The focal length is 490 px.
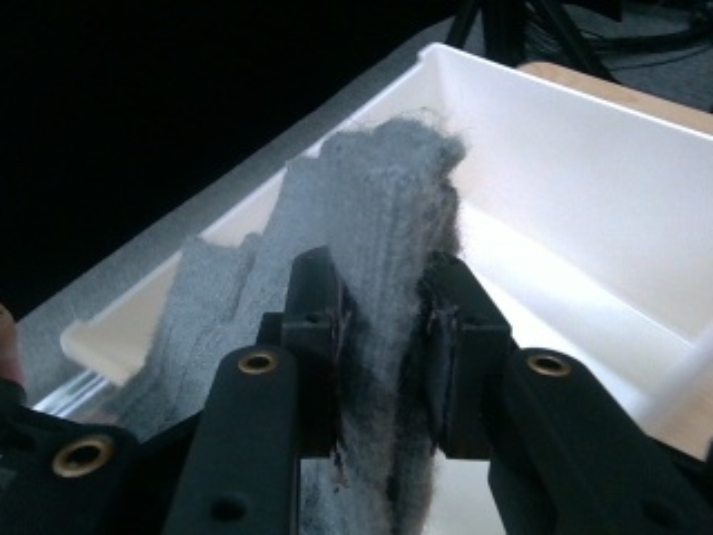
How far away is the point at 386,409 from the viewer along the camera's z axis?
0.280 ft

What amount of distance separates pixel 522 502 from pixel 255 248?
0.11m

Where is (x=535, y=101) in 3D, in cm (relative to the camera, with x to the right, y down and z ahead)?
(9.7, -9.0, 26.9)

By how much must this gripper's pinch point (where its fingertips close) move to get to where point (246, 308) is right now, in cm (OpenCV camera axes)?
(-3.2, 0.5, 1.8)

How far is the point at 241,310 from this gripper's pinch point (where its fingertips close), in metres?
0.04

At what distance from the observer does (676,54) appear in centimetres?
129.6

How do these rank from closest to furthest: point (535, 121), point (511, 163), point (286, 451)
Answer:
point (286, 451)
point (535, 121)
point (511, 163)

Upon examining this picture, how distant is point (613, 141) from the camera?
9.69 inches

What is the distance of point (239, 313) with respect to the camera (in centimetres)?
13.2

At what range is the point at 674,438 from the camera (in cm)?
28.0

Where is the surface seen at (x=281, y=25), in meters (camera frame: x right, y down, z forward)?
(-0.123, -0.395, 0.781)

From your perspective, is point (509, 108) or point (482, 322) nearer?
point (482, 322)

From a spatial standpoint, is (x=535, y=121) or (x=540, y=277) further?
(x=540, y=277)

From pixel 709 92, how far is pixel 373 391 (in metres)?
1.46

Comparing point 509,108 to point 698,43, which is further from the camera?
point 698,43

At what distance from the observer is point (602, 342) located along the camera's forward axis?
12.40 inches

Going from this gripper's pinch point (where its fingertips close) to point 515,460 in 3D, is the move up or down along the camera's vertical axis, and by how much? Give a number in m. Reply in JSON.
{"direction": "down", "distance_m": 0.020}

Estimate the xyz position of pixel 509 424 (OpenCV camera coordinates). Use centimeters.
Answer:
(2.1, 2.2, 6.9)

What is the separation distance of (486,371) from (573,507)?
0.03 metres

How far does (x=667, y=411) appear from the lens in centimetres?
28.7

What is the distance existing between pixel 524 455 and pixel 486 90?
0.885 ft

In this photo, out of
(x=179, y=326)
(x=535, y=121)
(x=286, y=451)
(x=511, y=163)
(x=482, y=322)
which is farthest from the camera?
(x=511, y=163)

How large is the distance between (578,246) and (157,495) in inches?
12.51

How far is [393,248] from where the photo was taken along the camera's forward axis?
8.5 cm

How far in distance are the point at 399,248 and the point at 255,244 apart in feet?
0.26

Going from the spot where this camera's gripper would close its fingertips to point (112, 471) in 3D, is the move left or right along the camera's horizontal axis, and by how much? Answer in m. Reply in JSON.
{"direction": "left", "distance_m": 0.028}

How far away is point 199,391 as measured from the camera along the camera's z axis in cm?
12.6
